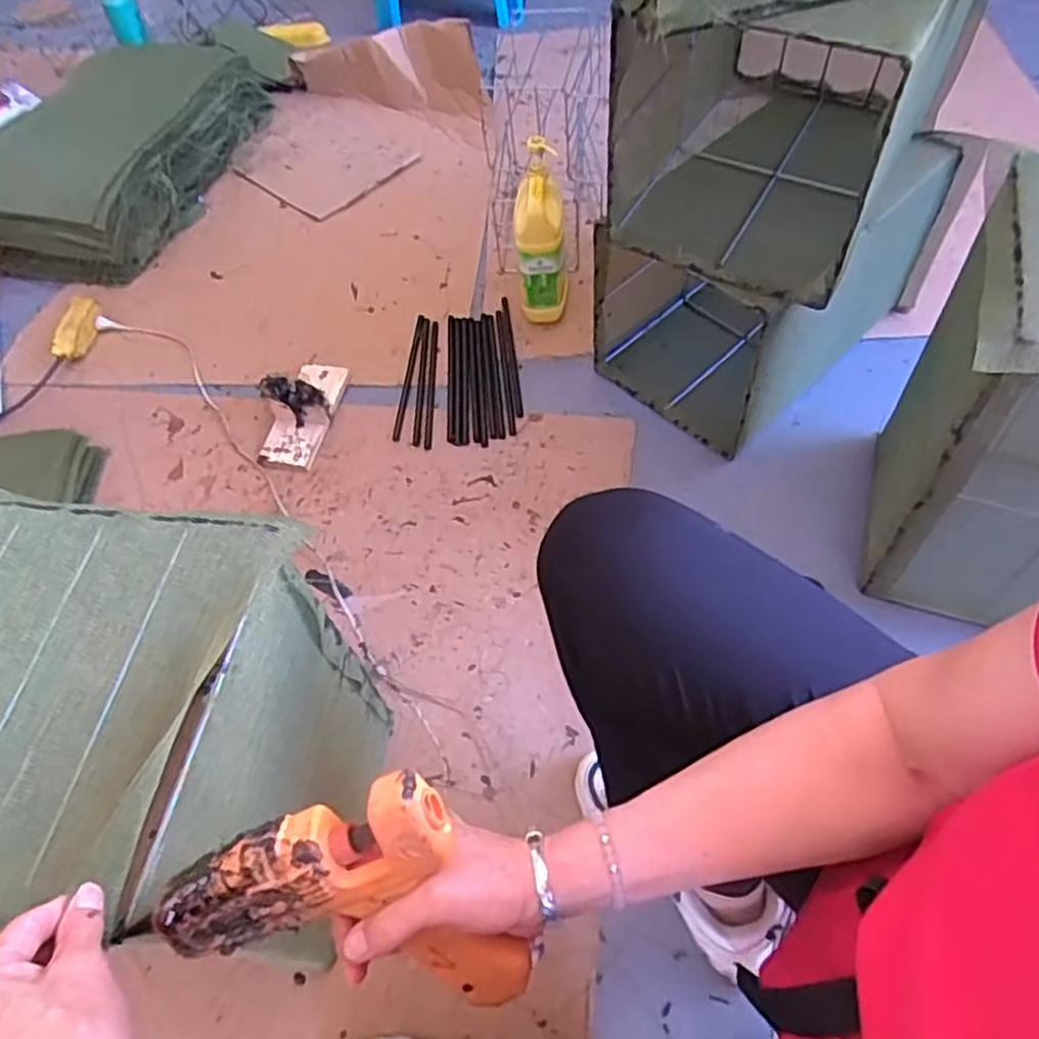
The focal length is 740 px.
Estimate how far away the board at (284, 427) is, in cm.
111.9
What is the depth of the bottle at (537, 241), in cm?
117.5
